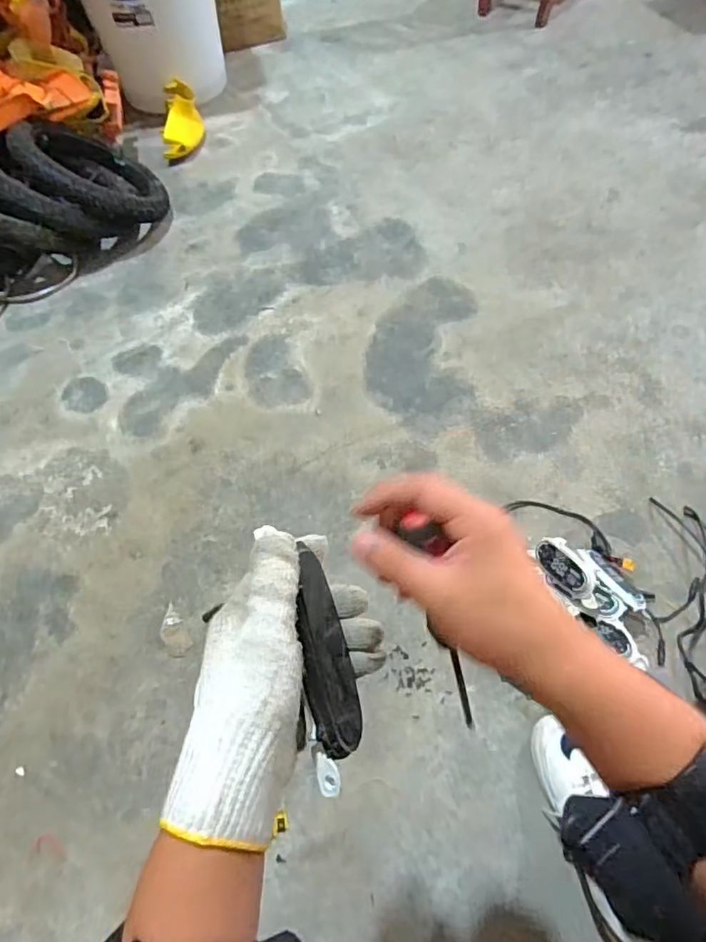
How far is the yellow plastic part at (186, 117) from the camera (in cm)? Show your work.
Opposite edges: (178, 79), (177, 163)
True size ≈ 23.9 cm
Size in pixels = √((178 - 177)² + (163 - 79)²) = 84 px
Focal length ≈ 570 px
Depth = focal length · true size / size in pixels = 570 · 23.9 / 84 = 162.2 cm
